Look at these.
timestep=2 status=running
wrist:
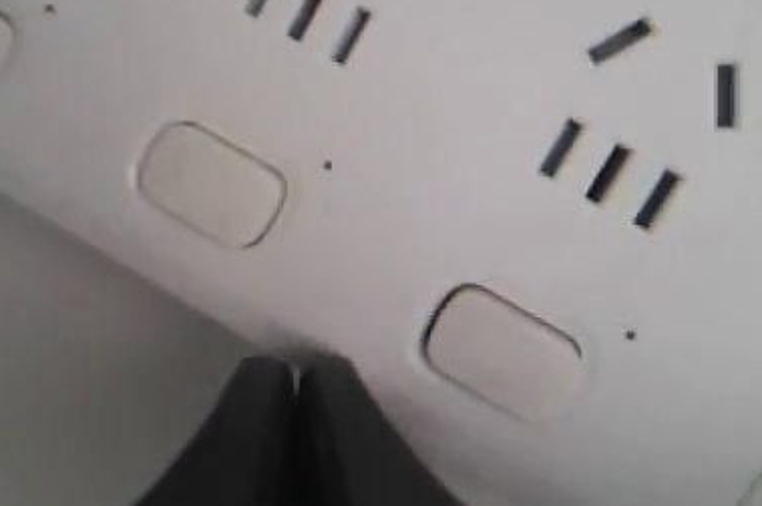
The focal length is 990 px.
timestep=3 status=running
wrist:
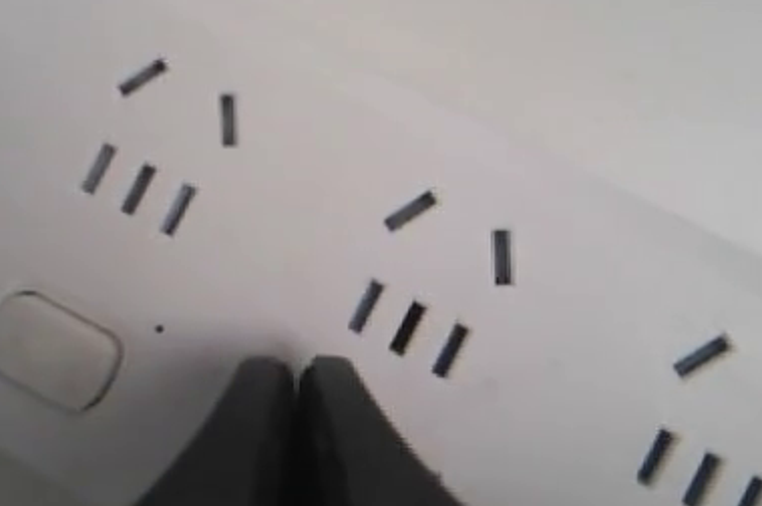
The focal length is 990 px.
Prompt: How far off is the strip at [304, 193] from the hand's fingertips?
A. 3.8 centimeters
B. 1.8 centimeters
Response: A. 3.8 centimeters

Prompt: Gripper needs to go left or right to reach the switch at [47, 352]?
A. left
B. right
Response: A. left

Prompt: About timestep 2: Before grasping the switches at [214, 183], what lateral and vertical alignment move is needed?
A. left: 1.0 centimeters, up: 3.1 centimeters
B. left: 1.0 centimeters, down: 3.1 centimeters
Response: A. left: 1.0 centimeters, up: 3.1 centimeters

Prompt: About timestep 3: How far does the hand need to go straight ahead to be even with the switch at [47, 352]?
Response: 2.1 centimeters

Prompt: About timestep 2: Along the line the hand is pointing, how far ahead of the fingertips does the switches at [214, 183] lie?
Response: 1.9 centimeters

